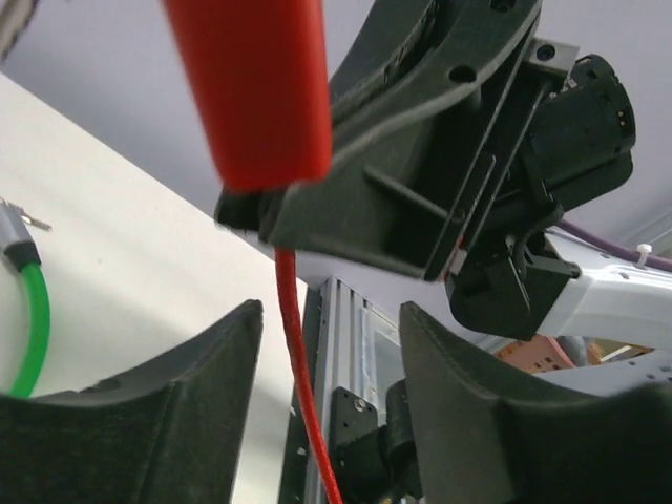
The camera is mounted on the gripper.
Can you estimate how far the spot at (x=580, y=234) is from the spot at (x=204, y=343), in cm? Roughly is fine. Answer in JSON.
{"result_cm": 27}
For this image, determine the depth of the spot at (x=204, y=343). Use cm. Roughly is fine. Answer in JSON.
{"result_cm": 10}
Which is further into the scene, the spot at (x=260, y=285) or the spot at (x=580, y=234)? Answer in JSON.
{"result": "spot at (x=260, y=285)"}
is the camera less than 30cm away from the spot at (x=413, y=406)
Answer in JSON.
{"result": true}
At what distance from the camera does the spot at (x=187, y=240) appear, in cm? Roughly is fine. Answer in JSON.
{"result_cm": 49}
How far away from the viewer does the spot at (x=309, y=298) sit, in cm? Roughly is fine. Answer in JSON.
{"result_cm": 62}
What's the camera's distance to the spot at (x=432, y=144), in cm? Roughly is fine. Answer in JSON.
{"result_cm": 14}
